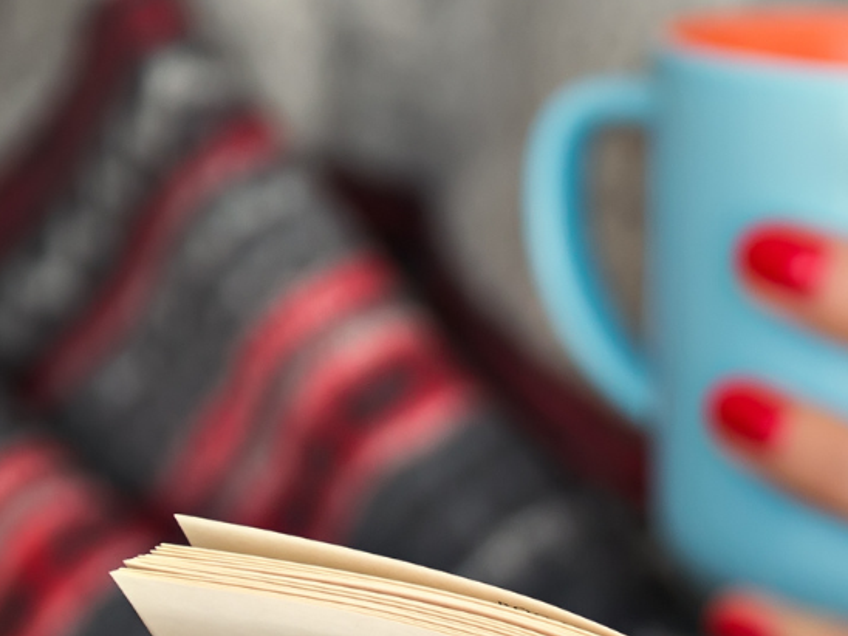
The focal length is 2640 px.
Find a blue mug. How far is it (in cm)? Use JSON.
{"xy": [825, 175], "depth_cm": 38.2}
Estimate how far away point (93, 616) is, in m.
0.430
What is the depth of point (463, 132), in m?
0.529
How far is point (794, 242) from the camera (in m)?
0.383
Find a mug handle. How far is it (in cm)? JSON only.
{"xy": [568, 232], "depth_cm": 43.8}
